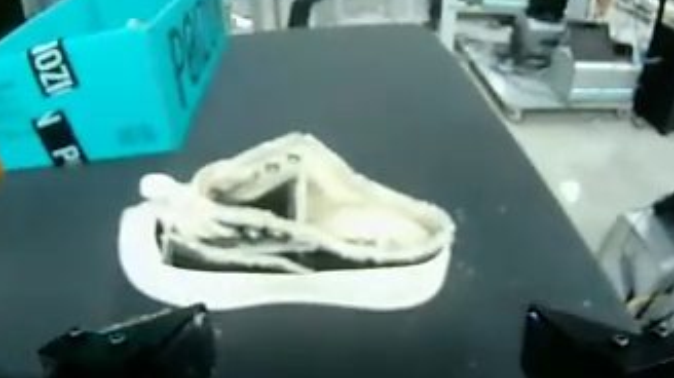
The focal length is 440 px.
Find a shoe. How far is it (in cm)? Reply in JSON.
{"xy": [278, 222], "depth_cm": 26.7}
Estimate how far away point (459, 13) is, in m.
3.114
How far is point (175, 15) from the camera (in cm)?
47.1
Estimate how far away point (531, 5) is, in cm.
229.5
